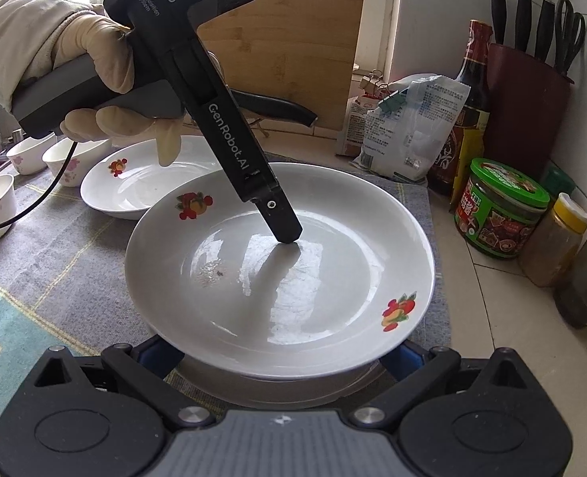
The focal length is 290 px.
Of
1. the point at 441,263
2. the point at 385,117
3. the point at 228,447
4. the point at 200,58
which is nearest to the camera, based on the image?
the point at 228,447

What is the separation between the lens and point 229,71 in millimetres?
366

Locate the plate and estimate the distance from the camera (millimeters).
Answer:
(276, 273), 166 millimeters

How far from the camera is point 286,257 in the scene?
0.575 feet

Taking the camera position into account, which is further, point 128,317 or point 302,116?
point 302,116

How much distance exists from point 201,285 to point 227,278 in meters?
0.01

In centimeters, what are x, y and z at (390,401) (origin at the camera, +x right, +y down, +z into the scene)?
(2.3, 3.7, 5.9)

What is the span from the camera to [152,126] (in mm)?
165

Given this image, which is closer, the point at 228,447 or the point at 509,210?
the point at 228,447

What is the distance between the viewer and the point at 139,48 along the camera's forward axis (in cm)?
12.7

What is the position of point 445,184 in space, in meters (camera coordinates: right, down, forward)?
(0.203, -0.074, 0.359)

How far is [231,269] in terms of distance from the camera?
16.6cm

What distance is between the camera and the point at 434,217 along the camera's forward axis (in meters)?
0.32

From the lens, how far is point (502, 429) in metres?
0.04

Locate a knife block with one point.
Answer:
(528, 105)

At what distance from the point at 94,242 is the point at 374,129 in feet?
1.15

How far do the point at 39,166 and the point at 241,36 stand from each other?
15.21 inches

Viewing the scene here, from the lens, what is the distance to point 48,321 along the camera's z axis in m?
0.17

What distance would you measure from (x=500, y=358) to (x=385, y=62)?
542mm
